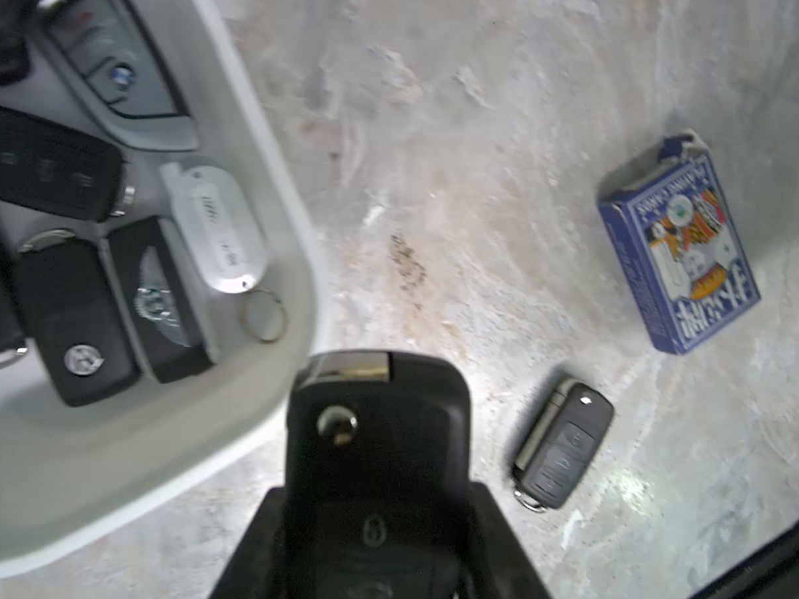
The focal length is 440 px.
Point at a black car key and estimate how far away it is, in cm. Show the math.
Pixel: (10, 156)
Endpoints: (25, 206), (51, 121)
Size in the image = √((51 − 25)² + (206 − 121)²) = 89 px
Actual size ≈ 3.4 cm
Distance = focal length × actual size ÷ size in the image = 440 × 3.4 ÷ 89 = 16.8 cm
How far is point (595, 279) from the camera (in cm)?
24.8
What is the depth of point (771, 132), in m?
0.264
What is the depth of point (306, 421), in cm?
7.4
